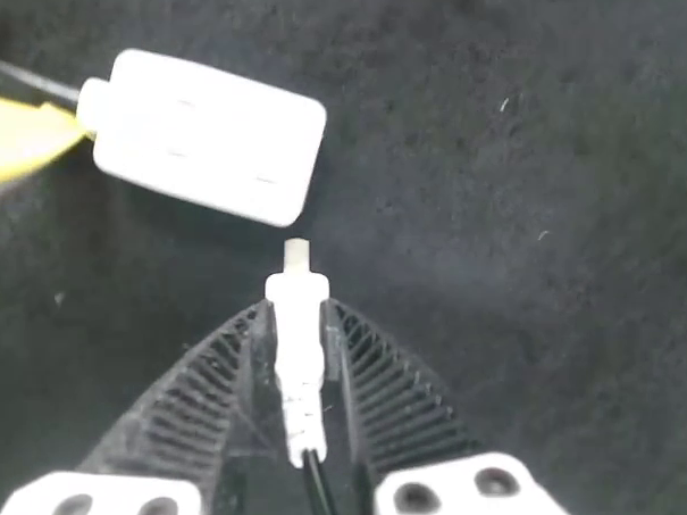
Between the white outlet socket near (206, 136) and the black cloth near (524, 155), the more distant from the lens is the black cloth.
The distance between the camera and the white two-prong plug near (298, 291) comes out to thirteen centimetres.
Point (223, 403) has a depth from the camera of nine centimetres.
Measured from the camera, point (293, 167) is twelve centimetres away.
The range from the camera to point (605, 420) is fifteen centimetres.
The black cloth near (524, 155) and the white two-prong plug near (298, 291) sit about seven centimetres from each other.
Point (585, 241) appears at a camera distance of fourteen centimetres.
